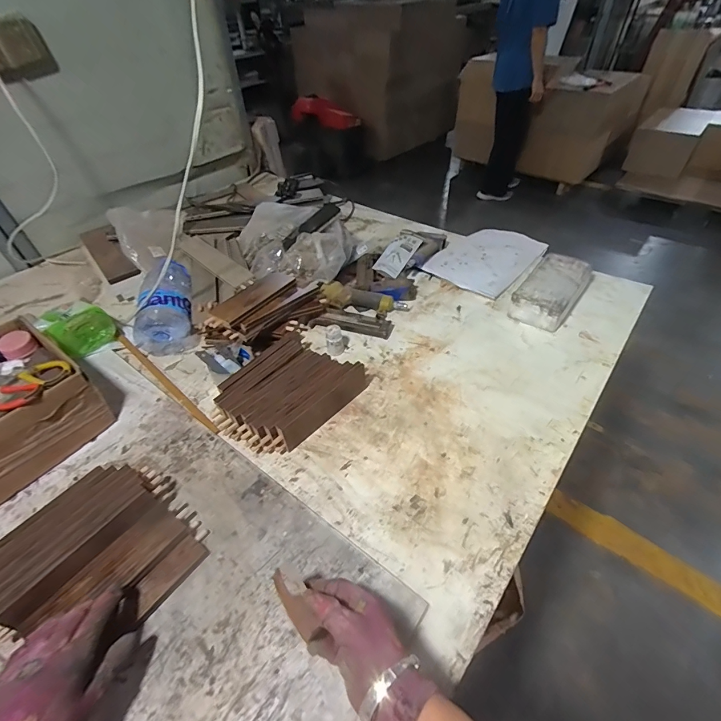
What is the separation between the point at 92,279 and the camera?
3.499 ft

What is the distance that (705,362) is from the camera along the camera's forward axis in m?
1.97

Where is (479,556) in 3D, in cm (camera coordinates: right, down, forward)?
(15.6, 25.6, 49.6)

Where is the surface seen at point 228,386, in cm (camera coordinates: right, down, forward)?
(-23.4, 4.6, 67.3)

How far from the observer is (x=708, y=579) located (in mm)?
1267

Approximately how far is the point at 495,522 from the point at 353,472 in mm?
217

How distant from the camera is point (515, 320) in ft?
2.72

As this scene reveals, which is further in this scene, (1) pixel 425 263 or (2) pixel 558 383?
(1) pixel 425 263

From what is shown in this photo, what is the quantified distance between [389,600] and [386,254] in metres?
0.75

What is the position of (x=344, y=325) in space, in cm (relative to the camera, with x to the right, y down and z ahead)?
(-3.6, -7.6, 83.4)

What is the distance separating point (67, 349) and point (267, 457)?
1.841 feet

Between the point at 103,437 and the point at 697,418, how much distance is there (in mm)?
2290

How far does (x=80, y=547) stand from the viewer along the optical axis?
0.47m

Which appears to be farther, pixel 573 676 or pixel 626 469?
pixel 626 469

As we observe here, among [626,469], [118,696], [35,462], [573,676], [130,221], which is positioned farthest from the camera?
[626,469]

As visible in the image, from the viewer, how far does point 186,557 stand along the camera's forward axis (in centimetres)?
49.7

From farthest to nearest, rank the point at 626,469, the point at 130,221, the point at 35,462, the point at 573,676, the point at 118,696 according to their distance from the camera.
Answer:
the point at 626,469, the point at 573,676, the point at 130,221, the point at 35,462, the point at 118,696

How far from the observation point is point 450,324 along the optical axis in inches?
33.16

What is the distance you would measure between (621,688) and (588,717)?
128mm

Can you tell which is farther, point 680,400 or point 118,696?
point 680,400

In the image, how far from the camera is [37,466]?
0.61 metres

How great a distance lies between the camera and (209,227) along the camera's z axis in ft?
3.68

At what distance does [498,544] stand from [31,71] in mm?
1455
